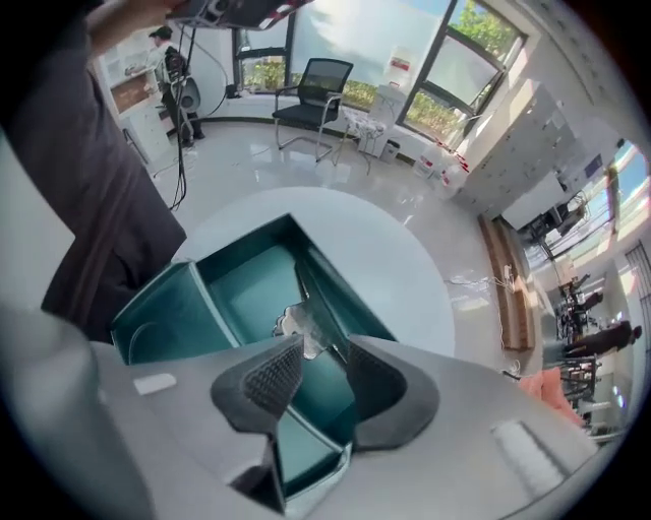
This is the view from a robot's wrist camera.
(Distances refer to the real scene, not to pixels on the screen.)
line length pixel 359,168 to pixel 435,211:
99 cm.
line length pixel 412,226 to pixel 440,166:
114 cm.
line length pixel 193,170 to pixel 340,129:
192 cm.
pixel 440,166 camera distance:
149 cm.
